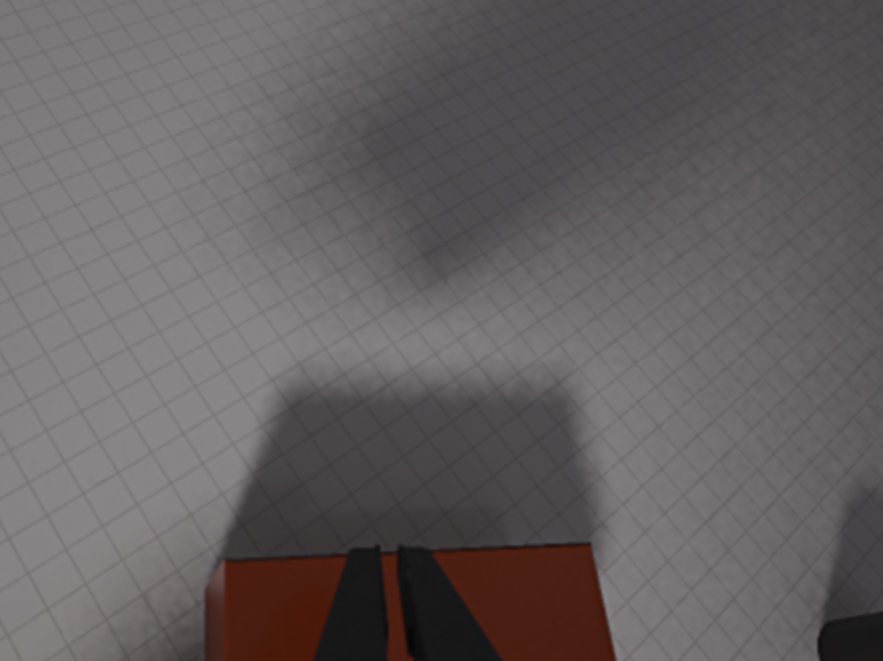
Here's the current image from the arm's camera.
Operator: Is point <116, 64> within a radius of 9 inches around the gripper fingertips? (Y/N)
Robot: Y
Operator: Need to align with the block located at <499, 586>: what's my horizontal and vertical correction? No need to be exact.
Robot: 1 inch right, 1 inch down
